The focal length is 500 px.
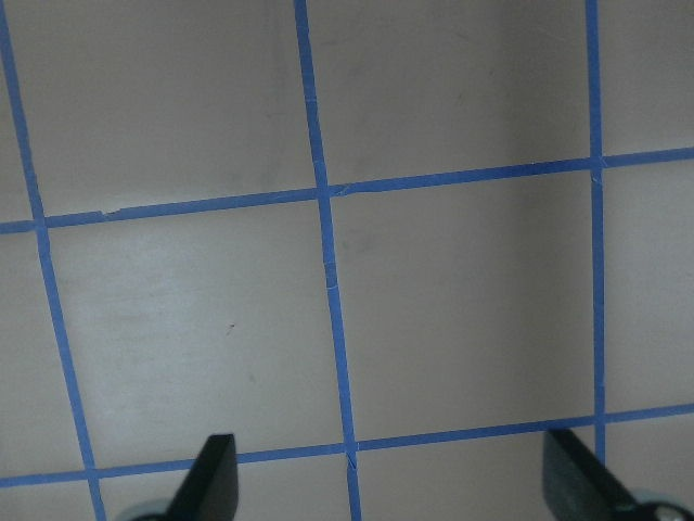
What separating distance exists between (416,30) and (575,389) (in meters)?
0.352

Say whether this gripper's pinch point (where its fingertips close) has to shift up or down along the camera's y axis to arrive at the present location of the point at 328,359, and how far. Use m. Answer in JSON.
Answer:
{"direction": "down", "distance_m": 0.034}

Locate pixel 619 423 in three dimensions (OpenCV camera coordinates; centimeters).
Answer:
(25.9, 15.6, 48.1)

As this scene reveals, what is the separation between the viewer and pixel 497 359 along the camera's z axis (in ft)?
1.534

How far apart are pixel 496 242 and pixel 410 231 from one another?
7.7 cm

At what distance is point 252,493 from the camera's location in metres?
0.486

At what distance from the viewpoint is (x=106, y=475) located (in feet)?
1.569

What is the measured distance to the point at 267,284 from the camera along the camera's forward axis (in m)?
0.450

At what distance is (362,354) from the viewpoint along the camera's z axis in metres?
0.464

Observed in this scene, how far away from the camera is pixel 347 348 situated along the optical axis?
462 mm

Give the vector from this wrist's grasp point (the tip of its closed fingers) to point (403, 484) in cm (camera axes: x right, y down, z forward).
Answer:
(4.1, 15.9, 32.7)

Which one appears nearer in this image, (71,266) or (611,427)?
(71,266)

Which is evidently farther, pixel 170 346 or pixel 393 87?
pixel 170 346

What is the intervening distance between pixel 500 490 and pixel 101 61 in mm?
529

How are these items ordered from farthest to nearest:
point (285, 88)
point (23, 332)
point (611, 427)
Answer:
point (611, 427), point (23, 332), point (285, 88)

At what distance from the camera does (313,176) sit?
435mm

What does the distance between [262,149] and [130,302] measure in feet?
0.592

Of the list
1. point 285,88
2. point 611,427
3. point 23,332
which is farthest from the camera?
point 611,427

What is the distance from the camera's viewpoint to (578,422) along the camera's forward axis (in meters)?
0.480

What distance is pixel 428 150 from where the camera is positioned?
43.3 centimetres

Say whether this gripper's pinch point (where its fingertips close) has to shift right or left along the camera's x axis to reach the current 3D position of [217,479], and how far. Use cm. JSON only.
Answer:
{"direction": "left", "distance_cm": 4.4}

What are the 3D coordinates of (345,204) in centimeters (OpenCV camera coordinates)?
(-0.3, -4.9, 44.0)

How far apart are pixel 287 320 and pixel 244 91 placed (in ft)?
0.660

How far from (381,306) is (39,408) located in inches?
12.96

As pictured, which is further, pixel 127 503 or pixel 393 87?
pixel 127 503

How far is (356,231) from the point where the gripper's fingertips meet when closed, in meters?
0.296

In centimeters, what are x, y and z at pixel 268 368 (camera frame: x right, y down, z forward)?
(-7.4, 9.9, 46.4)
